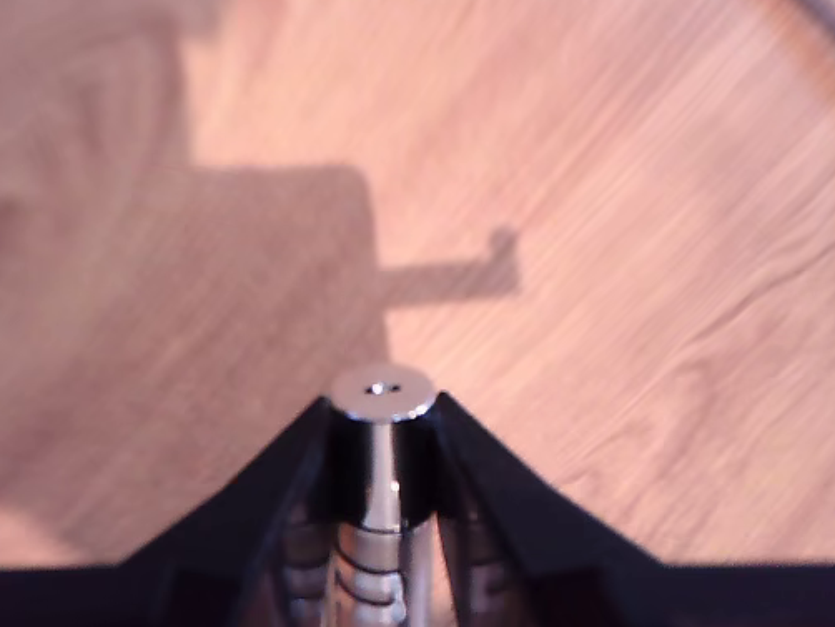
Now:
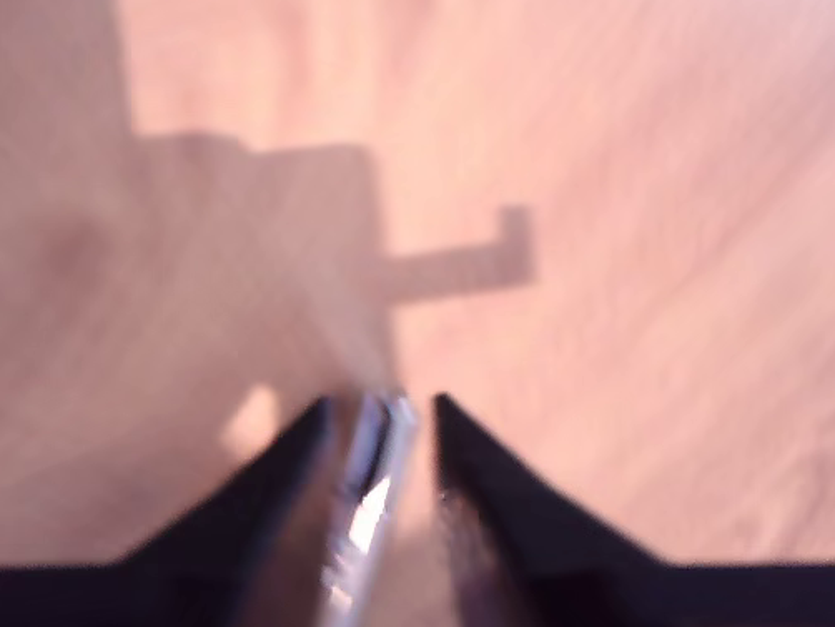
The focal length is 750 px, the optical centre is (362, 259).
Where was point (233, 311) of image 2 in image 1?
[44, 160]
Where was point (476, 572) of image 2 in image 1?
on the gripper
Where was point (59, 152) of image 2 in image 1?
out of view
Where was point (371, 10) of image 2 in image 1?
out of view
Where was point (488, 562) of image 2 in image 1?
on the gripper
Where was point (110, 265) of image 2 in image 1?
out of view
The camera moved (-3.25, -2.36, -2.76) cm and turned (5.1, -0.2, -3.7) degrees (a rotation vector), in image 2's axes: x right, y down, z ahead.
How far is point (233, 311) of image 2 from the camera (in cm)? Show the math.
Match in image 1: (44, 160)
Lens distortion: small
With the camera's turn undone = (44, 160) rotated by (-5.1, 0.2, 3.7) degrees = (55, 207)
Parallax in x = 55 − 233 = -178 px
Pixels from centre = 55 − 362 = -307 px
Depth = (focal length × move right − pixels from centre × move ahead) ÷ parallax = (750 × (-3.25) − (-307) × (-2.76)) ÷ (-178) = (-2437.5 − 847.32) ÷ (-178) = -3284.82 ÷ (-178) = 18.5 cm
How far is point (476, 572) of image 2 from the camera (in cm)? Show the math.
Match in image 1: it moves with the camera, so can't triangulate
Depth ≈ 10.2 cm
